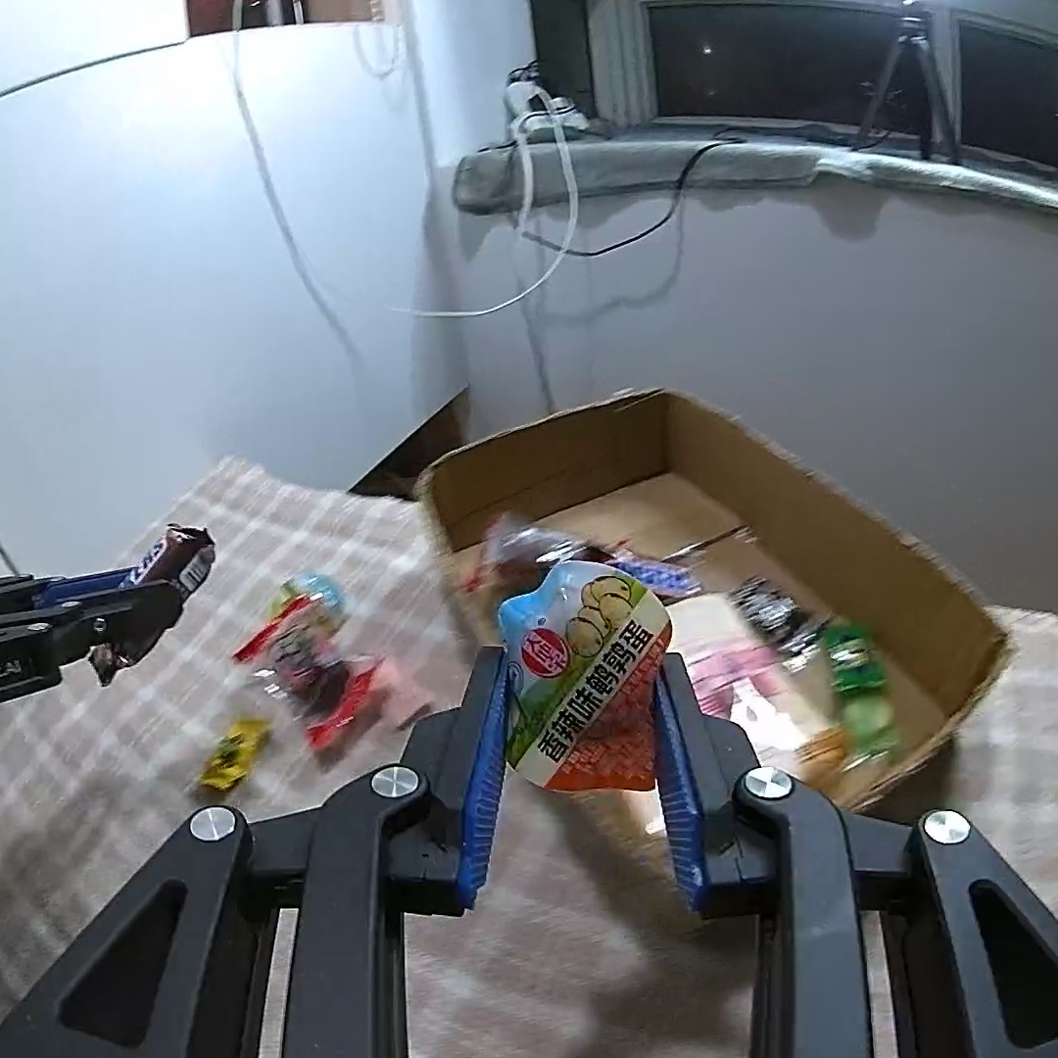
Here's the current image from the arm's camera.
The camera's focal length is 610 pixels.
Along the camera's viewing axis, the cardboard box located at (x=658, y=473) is 39.3 cm out.
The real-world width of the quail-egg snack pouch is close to 2.7 cm.
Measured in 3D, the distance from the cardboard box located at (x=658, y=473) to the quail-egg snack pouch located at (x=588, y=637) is 29.6 cm.
